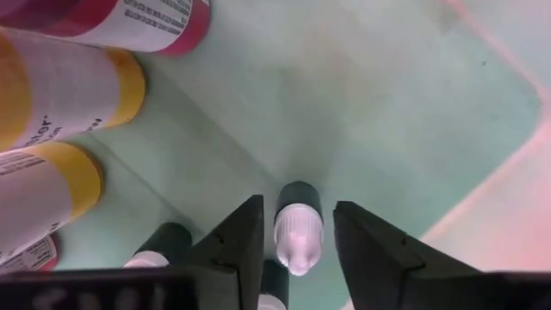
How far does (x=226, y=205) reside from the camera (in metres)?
0.135

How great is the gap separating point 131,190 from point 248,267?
9.1cm

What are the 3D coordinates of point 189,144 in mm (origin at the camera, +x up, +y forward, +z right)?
(5, 129, -38)

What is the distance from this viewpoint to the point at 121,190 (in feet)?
0.449

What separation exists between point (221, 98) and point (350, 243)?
77 millimetres

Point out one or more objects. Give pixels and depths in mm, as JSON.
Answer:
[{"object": "small white-capped bottle", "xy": [298, 239], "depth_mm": 93}]

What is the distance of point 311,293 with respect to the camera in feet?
0.467

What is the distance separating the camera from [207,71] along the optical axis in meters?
0.122

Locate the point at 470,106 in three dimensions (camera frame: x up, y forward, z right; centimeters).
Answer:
(2.0, 11.7, 7.9)

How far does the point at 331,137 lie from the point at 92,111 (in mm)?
88

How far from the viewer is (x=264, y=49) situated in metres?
0.118

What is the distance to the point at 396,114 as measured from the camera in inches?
4.73

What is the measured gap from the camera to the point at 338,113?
122 mm

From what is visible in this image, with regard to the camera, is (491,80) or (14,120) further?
(491,80)

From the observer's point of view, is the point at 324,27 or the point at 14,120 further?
the point at 324,27

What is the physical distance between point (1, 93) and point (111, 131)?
7.1 centimetres

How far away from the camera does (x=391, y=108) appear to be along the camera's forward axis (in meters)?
0.120
